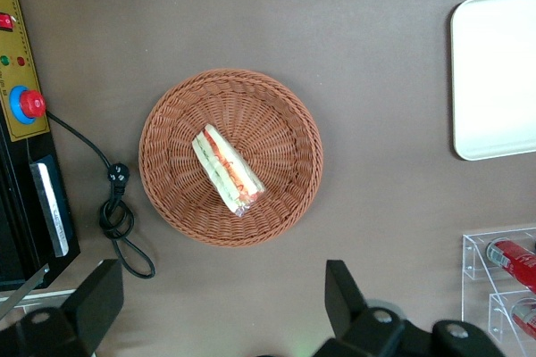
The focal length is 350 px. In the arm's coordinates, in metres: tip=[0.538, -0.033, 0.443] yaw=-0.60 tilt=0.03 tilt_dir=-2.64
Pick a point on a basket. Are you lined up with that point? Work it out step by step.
Basket: at (286, 113)
Going straight down, the gripper lands at: (247, 135)
Offset right in the image ≈ 0.064 m
Offset up in the image ≈ 0.038 m
Image right, in the arm's axes = (cos(yaw), sin(yaw)) = (cos(-0.60), sin(-0.60)) = (0.825, -0.565)
Image up, in the arm's axes = (-sin(yaw), cos(yaw)) = (0.565, 0.825)
Move = offset right · image right + offset up · image up = 0.064 · (0.825, -0.565) + 0.038 · (0.565, 0.825) = (0.074, -0.005) m
Target = tip + move = (0.538, -0.033) + (0.074, -0.005) = (0.612, -0.038) m
Length of the move = √(0.074² + (-0.005)²) = 0.074 m
Lined up (within 0.02 m)? 0.074 ≥ 0.02, so no
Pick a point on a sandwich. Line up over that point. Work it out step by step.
Sandwich: at (227, 168)
Going straight down, the gripper lands at: (247, 135)
Offset right in the image ≈ -0.029 m
Offset up in the image ≈ -0.038 m
Image right, in the arm's axes = (cos(yaw), sin(yaw)) = (cos(-0.60), sin(-0.60)) = (0.825, -0.565)
Image up, in the arm's axes = (-sin(yaw), cos(yaw)) = (0.565, 0.825)
Move = offset right · image right + offset up · image up = -0.029 · (0.825, -0.565) + (-0.038) · (0.565, 0.825) = (-0.045, -0.015) m
Target = tip + move = (0.538, -0.033) + (-0.045, -0.015) = (0.493, -0.048) m
Length of the move = √((-0.045)² + (-0.015)²) = 0.047 m
Already lined up (within 0.02 m)? 0.047 ≥ 0.02, so no
